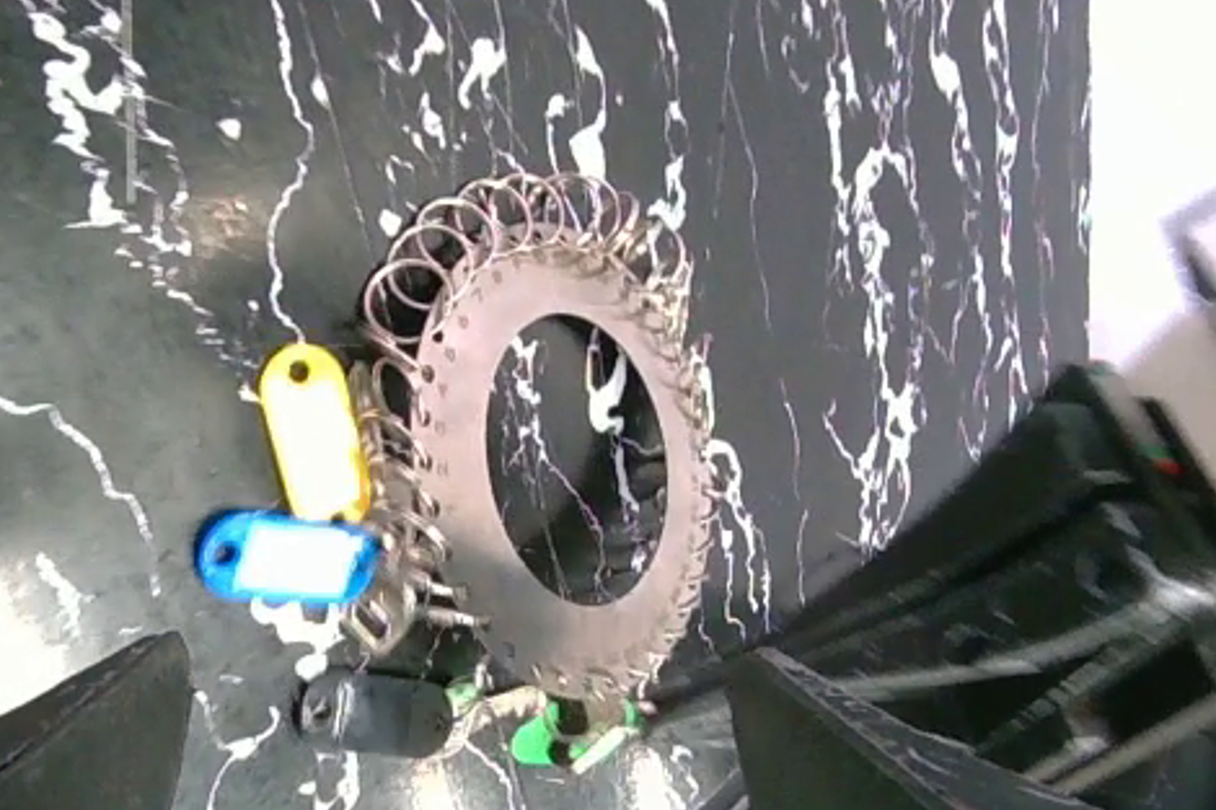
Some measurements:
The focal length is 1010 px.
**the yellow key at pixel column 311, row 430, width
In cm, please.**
2.2 centimetres

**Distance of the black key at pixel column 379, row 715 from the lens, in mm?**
278 millimetres

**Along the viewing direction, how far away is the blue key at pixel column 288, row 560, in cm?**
25.0 centimetres

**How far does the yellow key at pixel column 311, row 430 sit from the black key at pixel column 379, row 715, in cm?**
8.2 centimetres

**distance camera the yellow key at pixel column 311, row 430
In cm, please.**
24.9 centimetres

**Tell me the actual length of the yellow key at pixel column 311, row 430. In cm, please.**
4.5 centimetres

